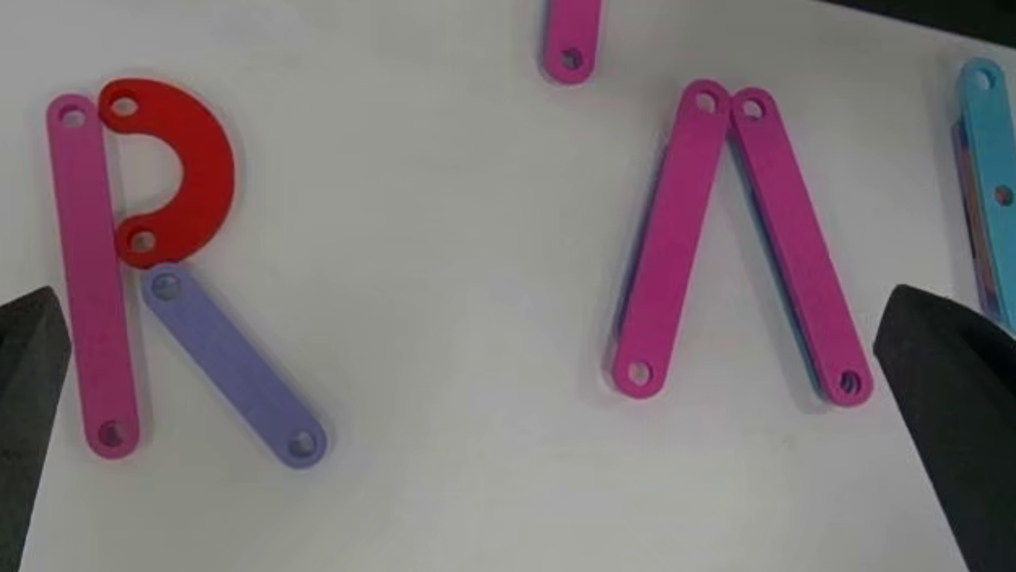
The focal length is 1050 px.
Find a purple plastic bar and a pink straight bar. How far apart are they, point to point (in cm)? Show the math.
Purple plastic bar: pixel (576, 7), depth ≈ 40.9 cm
Pink straight bar: pixel (69, 117), depth ≈ 37.3 cm
Offset in the image plane ≈ 19.4 cm
Depth offset = 40.9 − 37.3 = 3.6 cm
Total distance = √(offset in the image plane² + depth offset²) = √(19.4² + 3.6²) = 19.7 cm
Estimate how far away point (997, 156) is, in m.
0.432
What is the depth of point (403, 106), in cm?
39.9
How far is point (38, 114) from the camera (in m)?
0.373
